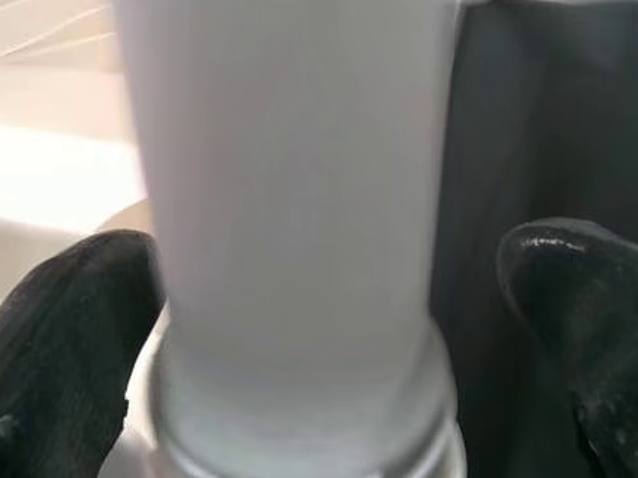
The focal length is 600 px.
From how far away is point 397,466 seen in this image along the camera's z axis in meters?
0.079

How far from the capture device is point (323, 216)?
0.223ft

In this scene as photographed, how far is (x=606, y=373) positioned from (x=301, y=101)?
0.049 m

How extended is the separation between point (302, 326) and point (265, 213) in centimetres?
1.5

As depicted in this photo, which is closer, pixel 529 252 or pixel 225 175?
pixel 225 175

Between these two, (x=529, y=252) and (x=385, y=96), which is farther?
(x=529, y=252)

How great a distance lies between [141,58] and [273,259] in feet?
0.088

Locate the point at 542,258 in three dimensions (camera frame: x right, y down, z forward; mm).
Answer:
(32, 3, 88)

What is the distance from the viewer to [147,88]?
2.36 inches

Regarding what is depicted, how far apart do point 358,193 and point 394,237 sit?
0.037 feet

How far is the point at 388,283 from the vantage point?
7.8 cm

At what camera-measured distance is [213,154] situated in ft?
0.210

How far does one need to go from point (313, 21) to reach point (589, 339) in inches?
2.07

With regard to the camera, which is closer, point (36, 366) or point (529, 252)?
point (36, 366)

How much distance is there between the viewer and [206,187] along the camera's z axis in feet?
0.219

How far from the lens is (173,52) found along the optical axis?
58mm

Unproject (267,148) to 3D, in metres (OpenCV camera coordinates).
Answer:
(-0.006, -0.010, 0.064)

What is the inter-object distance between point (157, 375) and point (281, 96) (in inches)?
1.86

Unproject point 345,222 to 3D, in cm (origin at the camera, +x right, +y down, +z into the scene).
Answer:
(0.3, -0.2, 6.9)

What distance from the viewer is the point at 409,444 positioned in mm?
83

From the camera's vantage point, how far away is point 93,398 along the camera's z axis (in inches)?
2.86
